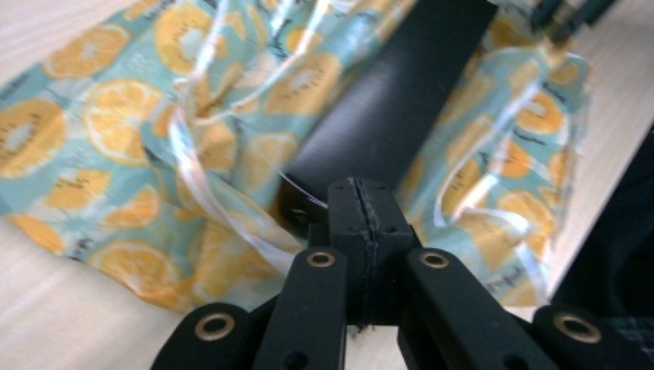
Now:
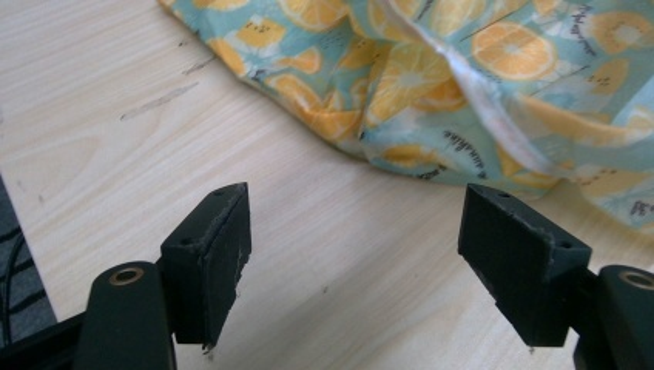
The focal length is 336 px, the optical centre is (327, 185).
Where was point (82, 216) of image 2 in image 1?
out of view
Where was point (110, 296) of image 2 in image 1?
on the gripper
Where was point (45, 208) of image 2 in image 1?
out of view
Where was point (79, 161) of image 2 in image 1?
out of view
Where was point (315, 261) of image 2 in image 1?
out of view
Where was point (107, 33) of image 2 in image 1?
out of view
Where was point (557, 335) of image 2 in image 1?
on the gripper
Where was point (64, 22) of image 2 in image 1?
out of view
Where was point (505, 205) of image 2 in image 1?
on the gripper
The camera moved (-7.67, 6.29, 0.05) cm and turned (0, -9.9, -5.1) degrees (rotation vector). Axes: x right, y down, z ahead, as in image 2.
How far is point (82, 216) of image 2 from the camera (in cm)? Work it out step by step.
In image 1: out of view, so can't triangulate
Estimated depth ≈ 17.4 cm
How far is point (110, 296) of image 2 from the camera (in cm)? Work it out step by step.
In image 1: it moves with the camera, so can't triangulate
Estimated depth ≈ 6.0 cm
